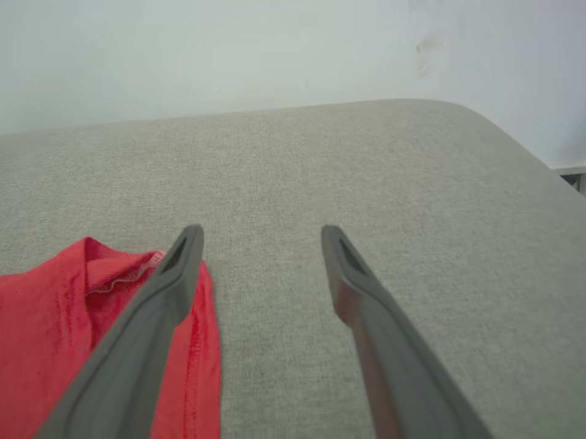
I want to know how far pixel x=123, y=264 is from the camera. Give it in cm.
16.5cm
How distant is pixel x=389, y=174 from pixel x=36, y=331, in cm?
27.7cm
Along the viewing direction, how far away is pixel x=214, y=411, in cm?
13.9cm
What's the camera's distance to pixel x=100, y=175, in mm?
264mm
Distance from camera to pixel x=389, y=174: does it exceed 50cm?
No
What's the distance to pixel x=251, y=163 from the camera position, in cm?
28.3cm
